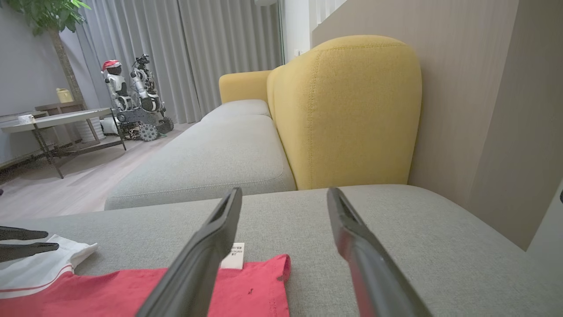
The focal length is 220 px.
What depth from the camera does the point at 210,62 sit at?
3.25m

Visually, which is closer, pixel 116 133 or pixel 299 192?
pixel 299 192

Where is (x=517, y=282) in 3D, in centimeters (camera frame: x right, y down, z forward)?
(27.1, 12.2, 23.6)

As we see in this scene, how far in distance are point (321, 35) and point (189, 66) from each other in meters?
2.61

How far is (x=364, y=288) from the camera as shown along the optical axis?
68mm

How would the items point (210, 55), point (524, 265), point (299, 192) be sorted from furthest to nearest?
point (210, 55), point (299, 192), point (524, 265)

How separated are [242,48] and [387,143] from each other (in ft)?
10.99

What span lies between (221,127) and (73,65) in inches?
127.35

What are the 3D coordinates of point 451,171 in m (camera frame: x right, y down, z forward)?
(0.384, -0.013, 0.486)

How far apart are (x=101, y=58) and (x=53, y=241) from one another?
402.9 centimetres

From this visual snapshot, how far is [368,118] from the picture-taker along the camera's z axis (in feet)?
1.69

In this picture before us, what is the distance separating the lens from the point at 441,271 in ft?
0.84

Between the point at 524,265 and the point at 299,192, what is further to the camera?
the point at 299,192

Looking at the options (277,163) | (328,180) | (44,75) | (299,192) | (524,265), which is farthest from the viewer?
(44,75)

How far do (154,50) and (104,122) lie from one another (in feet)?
4.11

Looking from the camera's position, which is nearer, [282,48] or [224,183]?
[224,183]

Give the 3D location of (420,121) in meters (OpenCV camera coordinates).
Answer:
(0.359, -0.145, 0.560)

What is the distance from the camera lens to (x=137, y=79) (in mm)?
2438

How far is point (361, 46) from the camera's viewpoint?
1.582 feet

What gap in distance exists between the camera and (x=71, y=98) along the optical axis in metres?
2.46

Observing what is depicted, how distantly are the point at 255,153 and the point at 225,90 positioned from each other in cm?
226.2

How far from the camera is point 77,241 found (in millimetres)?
352

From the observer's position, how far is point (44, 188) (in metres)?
1.53
